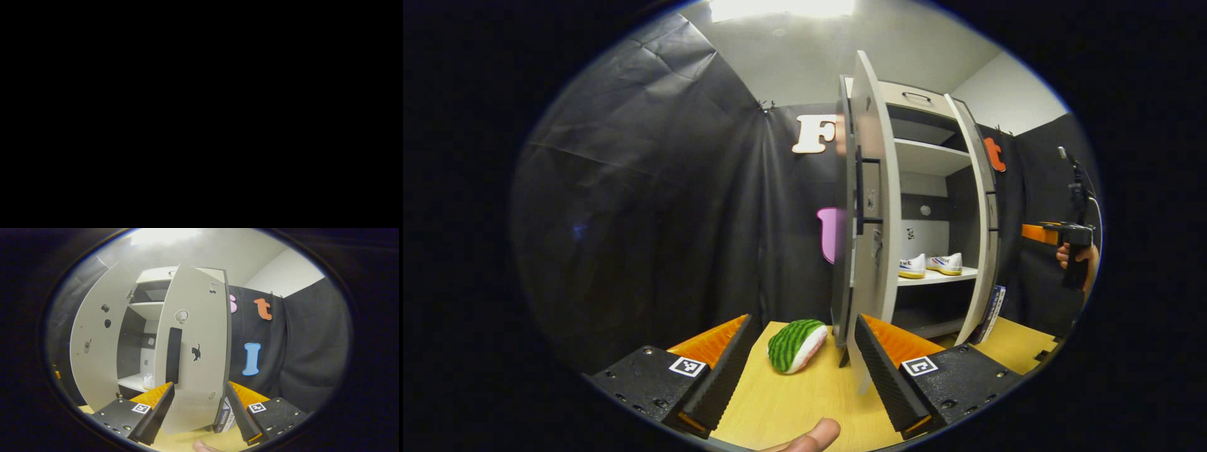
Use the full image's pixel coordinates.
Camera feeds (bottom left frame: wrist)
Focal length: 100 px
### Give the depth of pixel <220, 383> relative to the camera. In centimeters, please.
Around 33.2 centimeters.

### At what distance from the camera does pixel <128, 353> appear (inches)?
Around 18.2 inches.

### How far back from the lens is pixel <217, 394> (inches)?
Around 12.6 inches.

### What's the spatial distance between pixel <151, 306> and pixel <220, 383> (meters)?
Around 0.515 meters.

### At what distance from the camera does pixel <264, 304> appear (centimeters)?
Around 80.8 centimeters.

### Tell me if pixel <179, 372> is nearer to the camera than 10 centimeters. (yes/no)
No.

